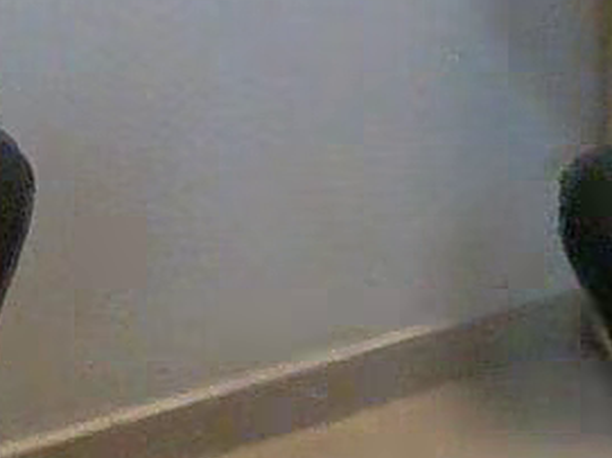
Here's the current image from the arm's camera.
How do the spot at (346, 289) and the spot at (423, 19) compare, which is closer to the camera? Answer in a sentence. In this photo, of the spot at (346, 289) and the spot at (423, 19), the one closer to the camera is the spot at (423, 19).
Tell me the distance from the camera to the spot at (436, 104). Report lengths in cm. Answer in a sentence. Measured from the camera, the spot at (436, 104) is 85.1 cm away.
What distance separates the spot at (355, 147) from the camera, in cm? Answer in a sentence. The distance from the camera to the spot at (355, 147) comes out to 85.2 cm.
